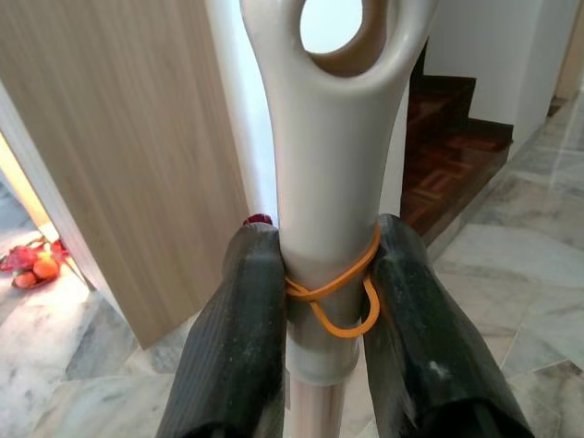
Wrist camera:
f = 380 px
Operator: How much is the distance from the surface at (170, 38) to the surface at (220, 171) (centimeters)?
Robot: Around 34.4 centimeters.
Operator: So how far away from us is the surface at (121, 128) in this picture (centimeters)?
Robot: It's 81.6 centimeters away.
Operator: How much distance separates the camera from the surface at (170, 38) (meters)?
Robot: 0.819 meters, roughly.
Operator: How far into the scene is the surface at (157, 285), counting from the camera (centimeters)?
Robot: 101.1 centimeters or so.
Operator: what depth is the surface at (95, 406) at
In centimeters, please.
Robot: Maybe 92.9 centimeters.
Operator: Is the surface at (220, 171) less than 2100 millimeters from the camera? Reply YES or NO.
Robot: YES
